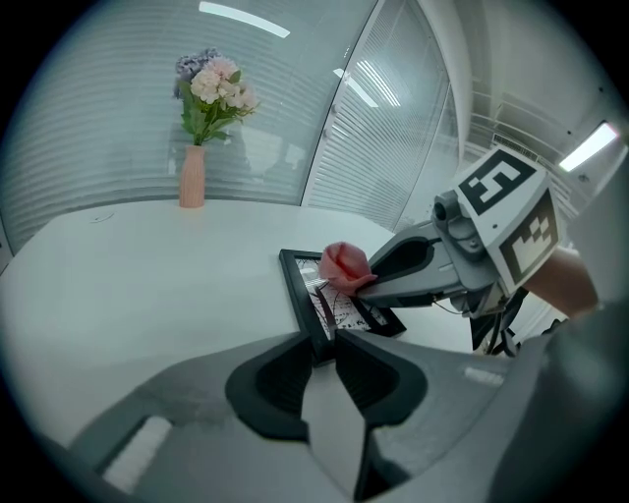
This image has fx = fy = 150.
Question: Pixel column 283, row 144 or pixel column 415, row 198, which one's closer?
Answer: pixel column 283, row 144

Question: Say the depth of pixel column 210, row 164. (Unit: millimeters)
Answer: 306 mm

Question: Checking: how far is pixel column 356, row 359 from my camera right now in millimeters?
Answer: 78 mm

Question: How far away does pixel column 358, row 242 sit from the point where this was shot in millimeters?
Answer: 387 mm

